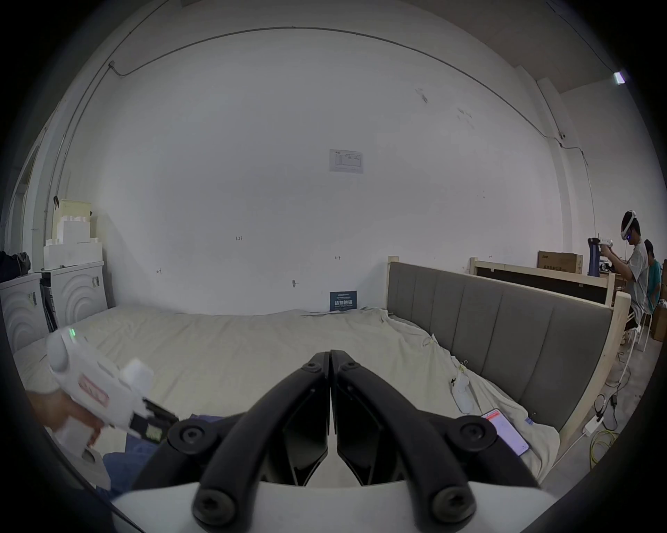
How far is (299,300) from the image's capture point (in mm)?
1200

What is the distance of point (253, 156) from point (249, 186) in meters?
0.202

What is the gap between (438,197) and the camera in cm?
130.9

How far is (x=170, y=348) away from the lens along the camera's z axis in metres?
0.565

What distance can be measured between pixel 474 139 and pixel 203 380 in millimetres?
2528

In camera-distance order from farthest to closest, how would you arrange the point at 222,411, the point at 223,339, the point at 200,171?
the point at 200,171
the point at 223,339
the point at 222,411

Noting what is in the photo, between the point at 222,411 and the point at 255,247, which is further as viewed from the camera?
the point at 255,247

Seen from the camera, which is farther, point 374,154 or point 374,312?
point 374,154

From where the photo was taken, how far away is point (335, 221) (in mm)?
1194

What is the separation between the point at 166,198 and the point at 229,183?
49.3cm

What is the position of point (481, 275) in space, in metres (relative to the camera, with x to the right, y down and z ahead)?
(1.224, 0.066, 1.345)

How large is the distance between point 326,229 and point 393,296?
560 millimetres

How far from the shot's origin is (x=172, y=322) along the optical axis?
2.695 feet

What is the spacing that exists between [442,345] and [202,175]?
1.573 metres

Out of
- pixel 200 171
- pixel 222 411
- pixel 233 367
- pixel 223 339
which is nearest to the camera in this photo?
pixel 222 411

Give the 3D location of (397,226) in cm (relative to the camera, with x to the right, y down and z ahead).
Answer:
(42.5, -27.1, 127.0)

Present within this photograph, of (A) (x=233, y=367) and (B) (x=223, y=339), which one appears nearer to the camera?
(A) (x=233, y=367)

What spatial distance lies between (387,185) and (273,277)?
948mm

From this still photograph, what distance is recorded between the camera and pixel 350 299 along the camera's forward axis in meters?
1.259

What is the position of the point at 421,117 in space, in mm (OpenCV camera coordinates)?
(722, -1234, 1222)

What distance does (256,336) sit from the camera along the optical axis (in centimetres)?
79.8

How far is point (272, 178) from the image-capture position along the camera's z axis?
1.094 m

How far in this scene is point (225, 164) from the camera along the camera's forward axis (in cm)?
102.3
